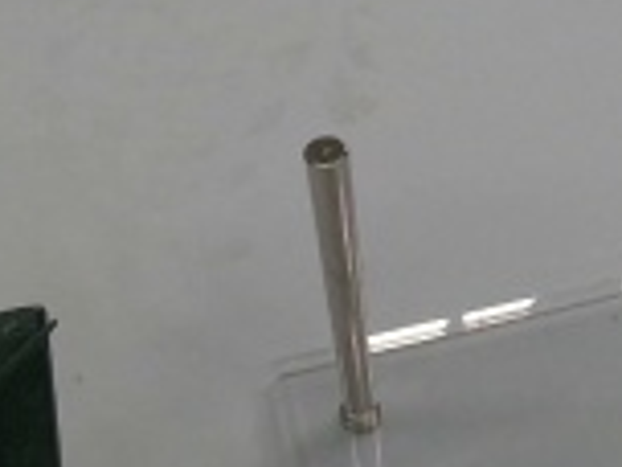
Of the two, the surface at (337, 399) and the surface at (59, 243), the one nearest the camera is the surface at (337, 399).
The surface at (153, 186) has a depth from the camera of nine inches.
The z-distance from the camera to the surface at (313, 6) is eleven inches.
Measured point to point, the surface at (153, 186) and the surface at (562, 71) are four inches apart.
The straight-line distance between the surface at (313, 6) and the surface at (574, 337) is five inches.
From the viewpoint of this photo, the surface at (574, 337) is seven inches away.
The surface at (341, 92) lies at a distance from the surface at (337, 399) of about four inches.
The surface at (341, 92) appears at a camera distance of nine inches.
